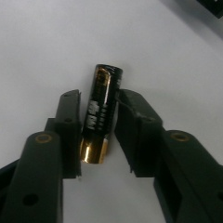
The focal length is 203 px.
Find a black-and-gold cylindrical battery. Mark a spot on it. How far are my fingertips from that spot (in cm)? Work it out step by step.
Where the fingertips would meet: pixel (100, 123), depth ≈ 11.2 cm
Black-and-gold cylindrical battery: pixel (100, 113), depth ≈ 9.5 cm
Forward = object depth − fingertip depth = 9.5 − 11.2 = -1.7 cm
Right of the fingertips ≈ -0.1 cm
Down from the fingertips ≈ -0.5 cm
Total distance = √(forward² + right² + down²) = √((-1.7)² + (-0.1)² + (-0.5)²) = 1.8 cm
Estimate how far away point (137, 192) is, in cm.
10.9
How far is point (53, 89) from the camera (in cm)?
11.3
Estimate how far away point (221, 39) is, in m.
0.099
